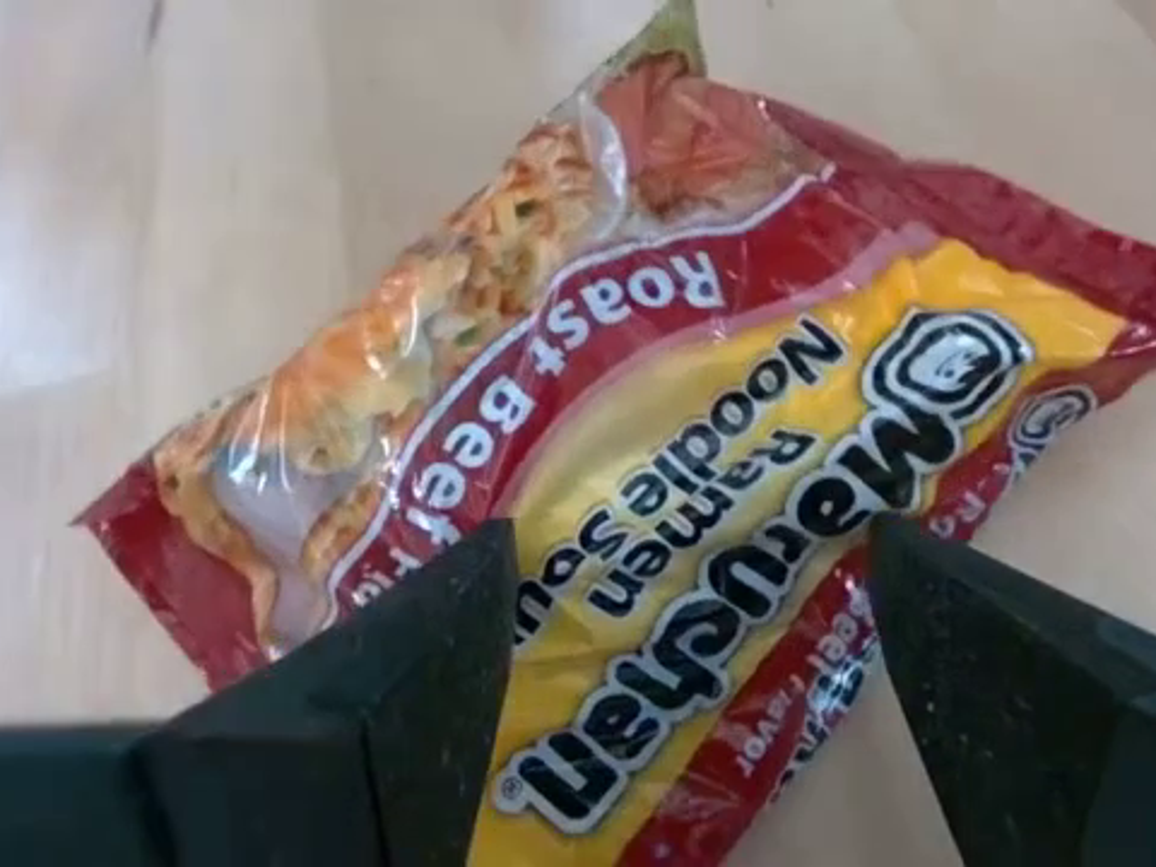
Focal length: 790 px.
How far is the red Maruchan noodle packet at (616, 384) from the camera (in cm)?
11.7
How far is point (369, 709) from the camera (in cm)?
6.0
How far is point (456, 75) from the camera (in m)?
0.188
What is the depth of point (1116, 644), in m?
0.069
